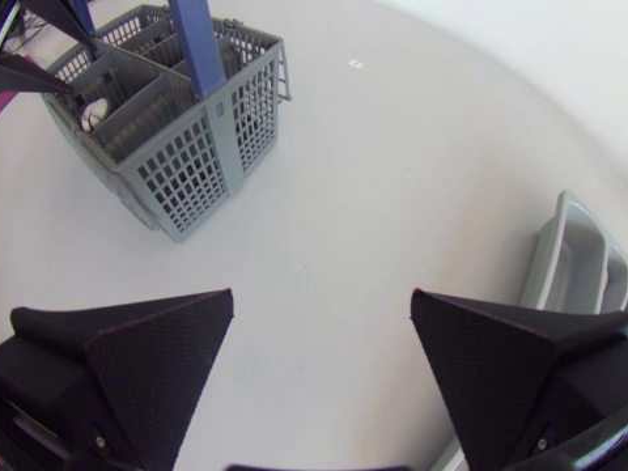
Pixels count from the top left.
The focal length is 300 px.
Can you see whether the spot at pixel x=177, y=401 or the spot at pixel x=242, y=117 is farther from the camera? -> The spot at pixel x=242, y=117
What's farther from the viewpoint: the spot at pixel x=516, y=302 or the spot at pixel x=374, y=453? -> The spot at pixel x=516, y=302
What's the depth of the spot at pixel x=298, y=368 in this frame (centimeters)? -> Roughly 20.8 cm
